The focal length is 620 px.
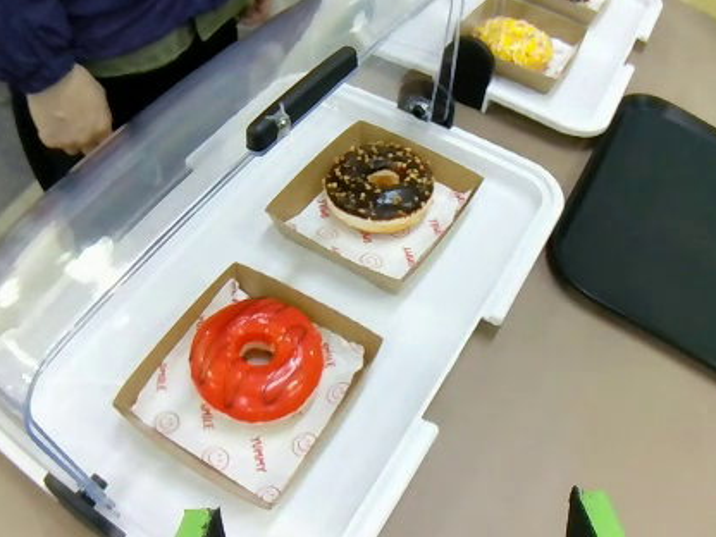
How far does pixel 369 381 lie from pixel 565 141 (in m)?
0.360

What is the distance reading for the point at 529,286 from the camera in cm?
51.2

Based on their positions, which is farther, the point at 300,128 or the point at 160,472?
the point at 300,128

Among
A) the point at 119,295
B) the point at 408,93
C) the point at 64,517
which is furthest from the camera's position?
the point at 408,93

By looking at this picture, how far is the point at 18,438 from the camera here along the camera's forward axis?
379 mm

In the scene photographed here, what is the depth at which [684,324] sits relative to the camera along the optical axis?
49.7cm

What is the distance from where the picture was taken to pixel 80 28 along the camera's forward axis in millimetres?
570

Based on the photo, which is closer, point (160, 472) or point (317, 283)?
point (160, 472)

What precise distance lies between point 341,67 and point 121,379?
0.270 m

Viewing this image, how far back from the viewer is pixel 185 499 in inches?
14.96

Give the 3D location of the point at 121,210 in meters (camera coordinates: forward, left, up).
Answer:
(0.305, 0.122, 0.032)

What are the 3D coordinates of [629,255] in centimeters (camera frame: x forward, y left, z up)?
(53.9, -25.0, 1.7)

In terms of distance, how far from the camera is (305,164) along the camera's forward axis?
0.573 m

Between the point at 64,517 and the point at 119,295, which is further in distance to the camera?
the point at 119,295

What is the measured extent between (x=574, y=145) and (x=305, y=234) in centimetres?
32.3

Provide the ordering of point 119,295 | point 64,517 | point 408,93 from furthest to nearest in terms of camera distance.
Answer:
point 408,93, point 119,295, point 64,517

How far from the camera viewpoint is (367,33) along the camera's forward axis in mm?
387

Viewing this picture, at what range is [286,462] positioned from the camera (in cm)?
40.2

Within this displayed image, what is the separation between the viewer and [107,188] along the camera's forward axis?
316 mm

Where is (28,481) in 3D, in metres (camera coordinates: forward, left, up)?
(0.383, 0.237, -0.145)

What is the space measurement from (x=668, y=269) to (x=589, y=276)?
0.294ft

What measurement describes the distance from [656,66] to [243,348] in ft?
2.243

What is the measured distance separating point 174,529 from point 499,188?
405mm
